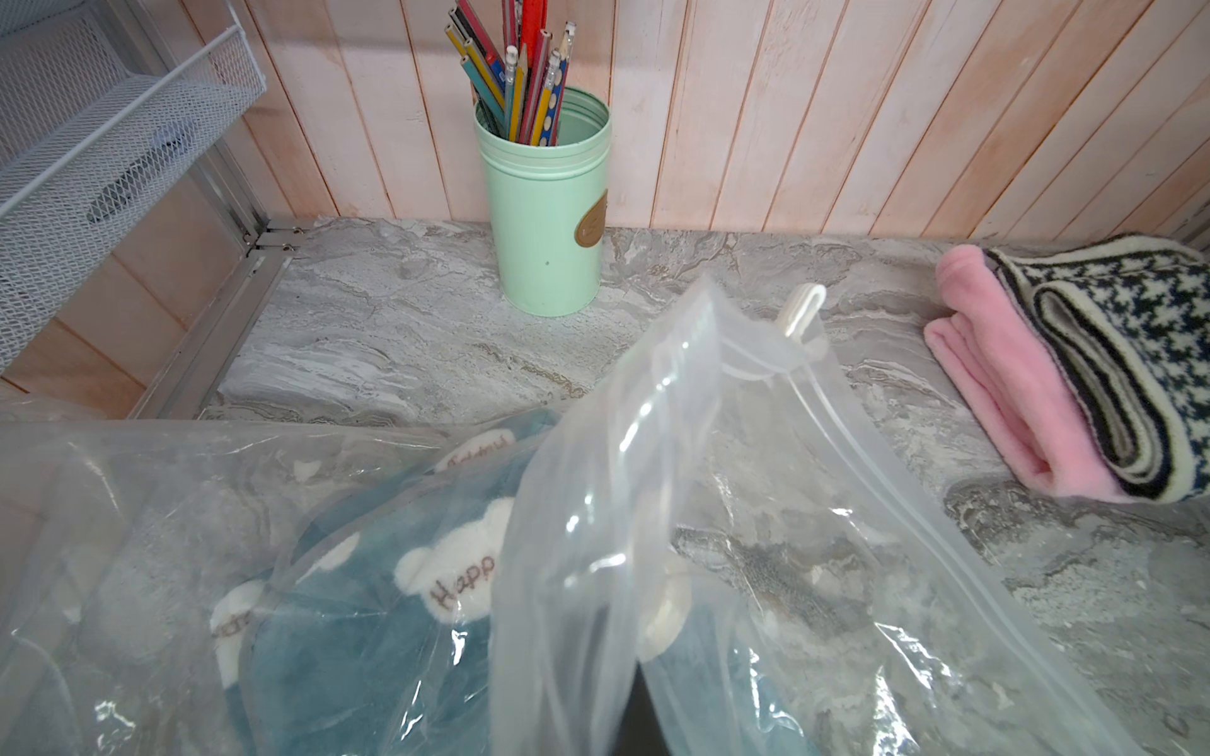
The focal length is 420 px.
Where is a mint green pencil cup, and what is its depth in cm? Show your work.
Position in the image: (548, 184)
Endpoints: (490, 213), (605, 194)
Span in pixels = √((605 − 490)² + (213 − 194)²) = 117 px
Physical span ≈ 9.4 cm
Distance from the camera = focal length × physical span / span in pixels = 420 × 9.4 / 117 = 33.7 cm
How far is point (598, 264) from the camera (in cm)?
39.2
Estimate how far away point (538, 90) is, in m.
0.269
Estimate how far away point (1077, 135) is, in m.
0.446
